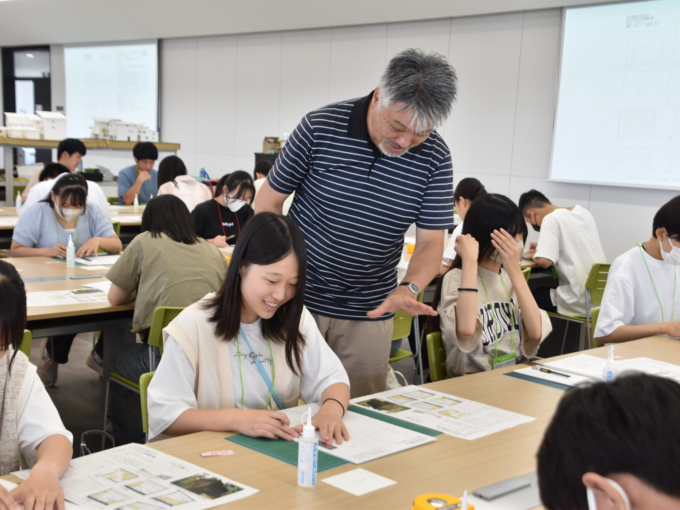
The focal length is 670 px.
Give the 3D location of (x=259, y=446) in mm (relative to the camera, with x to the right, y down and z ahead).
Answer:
(-180, 425, 1480)

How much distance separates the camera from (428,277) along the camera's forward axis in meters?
2.07

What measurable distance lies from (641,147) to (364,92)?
10.3 feet

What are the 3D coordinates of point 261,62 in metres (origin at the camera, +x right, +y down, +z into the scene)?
(-1.03, -2.50, 8.70)

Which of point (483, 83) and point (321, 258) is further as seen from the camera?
point (483, 83)

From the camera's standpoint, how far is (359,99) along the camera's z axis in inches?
82.3

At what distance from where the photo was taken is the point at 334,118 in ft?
6.68

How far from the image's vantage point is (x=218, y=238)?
4.57 metres

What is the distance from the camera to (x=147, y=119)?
1003 centimetres

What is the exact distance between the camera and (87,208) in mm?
4058

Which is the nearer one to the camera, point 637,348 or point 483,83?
point 637,348

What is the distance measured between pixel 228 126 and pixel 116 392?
22.1ft

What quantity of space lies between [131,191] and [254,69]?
2.99 metres

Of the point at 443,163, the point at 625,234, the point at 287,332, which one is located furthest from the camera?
the point at 625,234

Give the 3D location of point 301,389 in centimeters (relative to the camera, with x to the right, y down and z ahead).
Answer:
(-11, 38, 188)

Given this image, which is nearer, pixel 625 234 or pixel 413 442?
pixel 413 442

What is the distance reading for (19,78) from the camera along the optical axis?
38.4 ft

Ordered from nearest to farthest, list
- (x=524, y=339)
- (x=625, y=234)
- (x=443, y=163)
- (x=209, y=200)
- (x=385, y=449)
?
1. (x=385, y=449)
2. (x=443, y=163)
3. (x=524, y=339)
4. (x=209, y=200)
5. (x=625, y=234)

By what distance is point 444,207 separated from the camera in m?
2.12

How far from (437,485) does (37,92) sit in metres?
12.0

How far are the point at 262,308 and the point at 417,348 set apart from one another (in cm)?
227

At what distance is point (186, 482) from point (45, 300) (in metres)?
1.88

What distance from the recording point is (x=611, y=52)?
5.71 m
